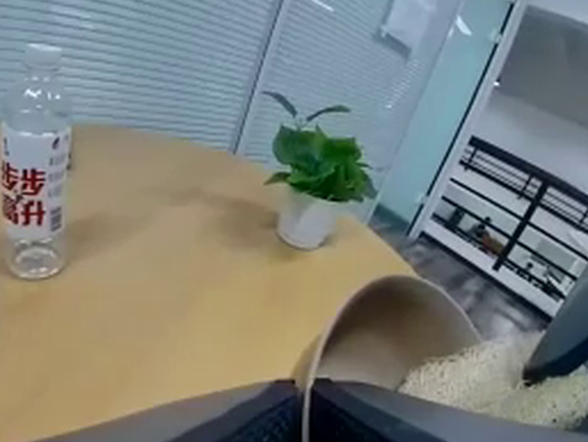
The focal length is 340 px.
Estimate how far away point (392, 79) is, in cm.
154.8
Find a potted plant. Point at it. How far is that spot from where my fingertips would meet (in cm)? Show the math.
Where the fingertips would meet: pixel (323, 367), depth: about 11.0 cm
Potted plant: pixel (328, 175), depth: about 49.3 cm
Ahead = object depth - fingertip depth = 49.3 - 11.0 = 38.3 cm
Right of the fingertips: about 3.3 cm
Down from the fingertips: about -10.1 cm
Distance = sqrt(ahead^2 + right^2 + down^2) = sqrt(38.3^2 + 3.3^2 + (-10.1)^2) = 39.7 cm
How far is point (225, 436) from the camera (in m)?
0.071
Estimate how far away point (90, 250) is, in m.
0.375
